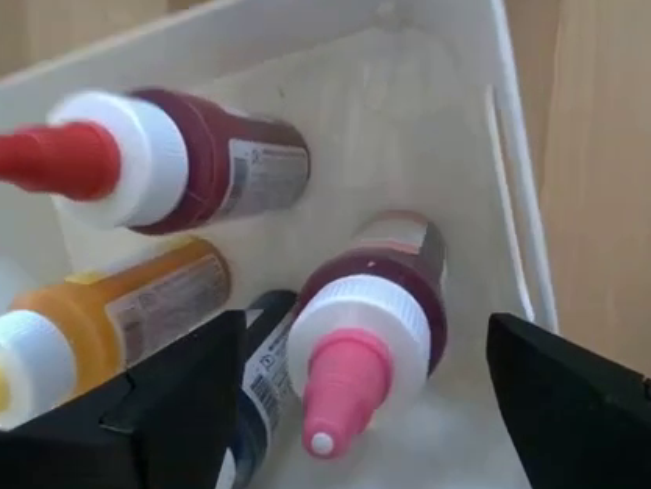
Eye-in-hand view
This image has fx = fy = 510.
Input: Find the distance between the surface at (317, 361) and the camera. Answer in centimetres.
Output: 8.8 centimeters
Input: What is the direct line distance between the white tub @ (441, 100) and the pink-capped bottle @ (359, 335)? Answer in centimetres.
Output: 11.3 centimeters
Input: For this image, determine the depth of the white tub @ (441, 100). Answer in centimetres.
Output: 17.5 centimeters
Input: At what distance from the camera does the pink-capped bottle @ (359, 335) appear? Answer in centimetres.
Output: 8.9 centimeters
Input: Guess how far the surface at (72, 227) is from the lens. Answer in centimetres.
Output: 22.1 centimeters
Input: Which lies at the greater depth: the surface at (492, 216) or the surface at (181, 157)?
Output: The surface at (492, 216)
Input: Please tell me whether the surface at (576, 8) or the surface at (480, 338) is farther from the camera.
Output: The surface at (480, 338)
